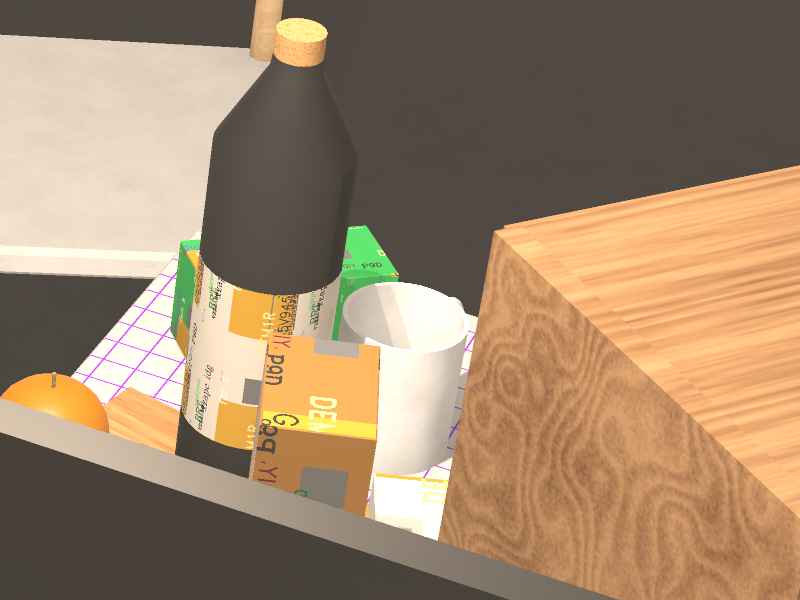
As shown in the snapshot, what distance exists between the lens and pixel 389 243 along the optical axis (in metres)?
3.708

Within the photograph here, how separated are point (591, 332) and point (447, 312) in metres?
0.374

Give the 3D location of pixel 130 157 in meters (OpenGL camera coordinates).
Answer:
(-0.263, 0.139, -2.889)

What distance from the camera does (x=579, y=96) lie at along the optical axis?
410.5 cm

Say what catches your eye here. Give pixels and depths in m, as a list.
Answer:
- mug (410,368): 1.860 m

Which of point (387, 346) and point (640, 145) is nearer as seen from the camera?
point (387, 346)

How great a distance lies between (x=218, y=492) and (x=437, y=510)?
0.743 meters

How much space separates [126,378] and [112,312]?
1.545 metres

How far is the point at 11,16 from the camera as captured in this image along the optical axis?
13.359 ft

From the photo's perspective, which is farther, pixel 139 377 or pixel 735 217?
pixel 139 377

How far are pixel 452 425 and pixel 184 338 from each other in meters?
0.189

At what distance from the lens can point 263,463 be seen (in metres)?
1.641

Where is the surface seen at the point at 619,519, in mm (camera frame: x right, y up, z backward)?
(115, -115, -1557)

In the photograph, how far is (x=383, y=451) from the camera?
189.4cm

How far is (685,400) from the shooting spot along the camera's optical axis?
1.496 meters

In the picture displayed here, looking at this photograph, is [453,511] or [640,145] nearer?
[453,511]

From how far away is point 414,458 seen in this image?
1.901m

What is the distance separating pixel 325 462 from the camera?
164.0cm
